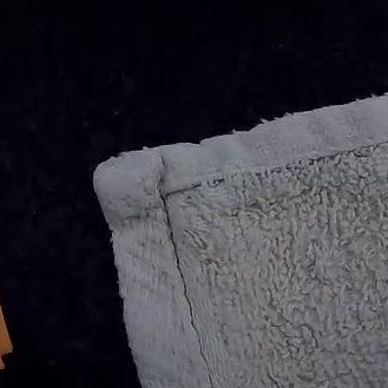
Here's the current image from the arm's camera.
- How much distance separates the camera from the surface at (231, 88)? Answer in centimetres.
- 13.6 cm
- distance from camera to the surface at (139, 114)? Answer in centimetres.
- 13.3 cm
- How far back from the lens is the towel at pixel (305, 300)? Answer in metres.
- 0.119 m
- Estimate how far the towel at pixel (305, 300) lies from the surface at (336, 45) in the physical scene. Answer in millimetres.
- 59 mm
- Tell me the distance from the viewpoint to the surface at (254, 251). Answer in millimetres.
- 122 mm
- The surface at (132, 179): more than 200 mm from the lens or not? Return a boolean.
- false
